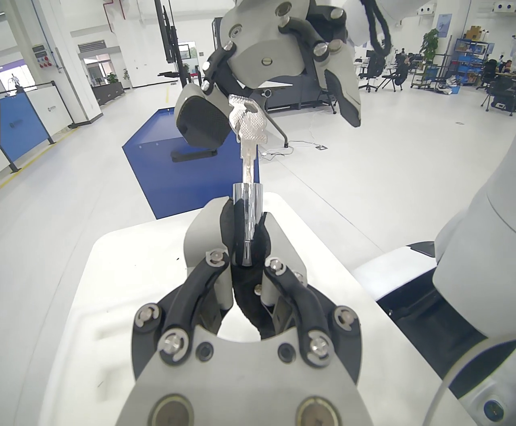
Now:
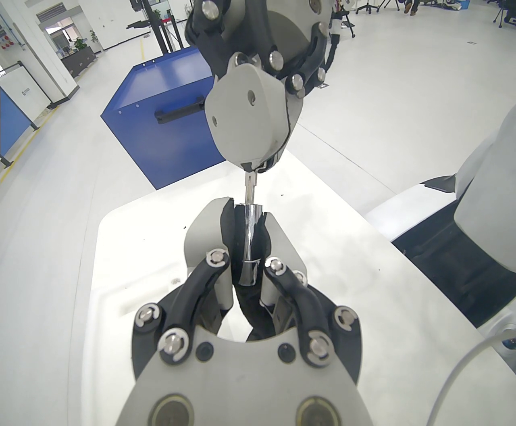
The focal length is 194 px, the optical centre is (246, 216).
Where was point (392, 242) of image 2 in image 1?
[377, 301]
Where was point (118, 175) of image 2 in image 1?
[120, 199]
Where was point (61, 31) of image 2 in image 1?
[97, 64]
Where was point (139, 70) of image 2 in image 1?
[163, 114]
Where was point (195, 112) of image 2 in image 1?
[207, 157]
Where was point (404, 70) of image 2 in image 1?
[396, 143]
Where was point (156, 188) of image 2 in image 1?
[157, 217]
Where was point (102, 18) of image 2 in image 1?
[138, 61]
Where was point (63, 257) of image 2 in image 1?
[44, 271]
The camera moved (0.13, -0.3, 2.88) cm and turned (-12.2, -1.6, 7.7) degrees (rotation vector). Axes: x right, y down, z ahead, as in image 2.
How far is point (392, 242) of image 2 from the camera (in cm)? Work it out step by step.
Match in image 1: (377, 301)
Lens distortion: too large to triangulate
Estimated depth ~ 59.3 cm
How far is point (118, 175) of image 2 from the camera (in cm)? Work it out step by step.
Match in image 1: (120, 199)
Lens distortion: small
With the camera's turn undone = (120, 199) rotated by (12.2, 1.6, -7.7) degrees = (120, 174)
Shift in x = 120 - 118 = 2 px, too small to triangulate
Estimated depth ~ 184.1 cm
